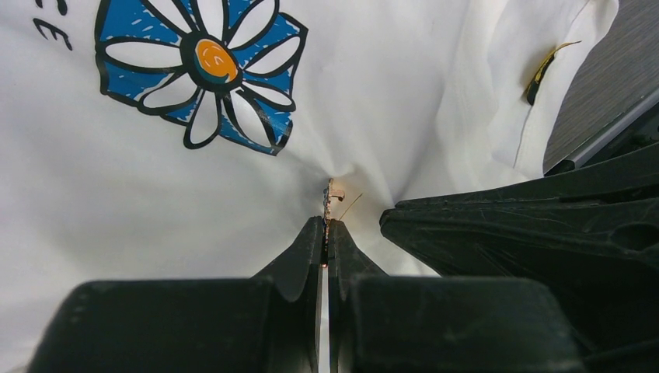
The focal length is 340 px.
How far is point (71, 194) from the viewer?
120 mm

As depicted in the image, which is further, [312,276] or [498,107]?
[498,107]

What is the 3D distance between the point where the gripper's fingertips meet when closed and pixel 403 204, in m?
0.041

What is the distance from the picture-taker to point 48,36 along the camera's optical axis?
0.365 feet

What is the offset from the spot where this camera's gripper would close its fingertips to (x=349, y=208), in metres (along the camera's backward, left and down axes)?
(-0.026, -0.013, -0.007)

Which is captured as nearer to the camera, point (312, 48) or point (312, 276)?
point (312, 276)

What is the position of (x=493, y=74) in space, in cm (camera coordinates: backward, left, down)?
(-20.8, -10.2, -7.1)

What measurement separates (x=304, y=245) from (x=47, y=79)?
0.103 meters

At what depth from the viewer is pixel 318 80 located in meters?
0.156

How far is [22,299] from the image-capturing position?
11.8 centimetres

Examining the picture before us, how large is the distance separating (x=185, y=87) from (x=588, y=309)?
0.540 ft

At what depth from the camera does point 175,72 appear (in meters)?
0.129

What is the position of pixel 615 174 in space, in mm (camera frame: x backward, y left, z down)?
(-104, -90, -4)

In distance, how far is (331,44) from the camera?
157 mm

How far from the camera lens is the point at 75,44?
0.115 meters

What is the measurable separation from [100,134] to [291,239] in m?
0.089

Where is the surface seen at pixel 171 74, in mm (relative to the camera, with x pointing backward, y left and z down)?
(-128, 61, -43)

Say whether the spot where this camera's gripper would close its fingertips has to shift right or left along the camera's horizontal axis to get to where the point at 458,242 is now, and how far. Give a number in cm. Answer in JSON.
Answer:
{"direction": "right", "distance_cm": 5.2}

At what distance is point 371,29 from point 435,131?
0.067 meters

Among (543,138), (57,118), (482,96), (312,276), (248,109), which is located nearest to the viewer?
(312,276)

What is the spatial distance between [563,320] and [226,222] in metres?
0.134

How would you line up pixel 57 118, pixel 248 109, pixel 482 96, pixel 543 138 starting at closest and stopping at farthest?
pixel 57 118 < pixel 248 109 < pixel 482 96 < pixel 543 138

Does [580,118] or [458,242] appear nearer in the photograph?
[458,242]

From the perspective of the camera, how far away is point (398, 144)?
0.183 metres

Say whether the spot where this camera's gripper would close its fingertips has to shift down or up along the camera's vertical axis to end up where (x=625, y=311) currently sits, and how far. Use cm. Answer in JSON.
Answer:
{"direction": "down", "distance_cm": 1.9}

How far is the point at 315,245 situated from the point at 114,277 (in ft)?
0.274

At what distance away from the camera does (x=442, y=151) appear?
7.79 inches
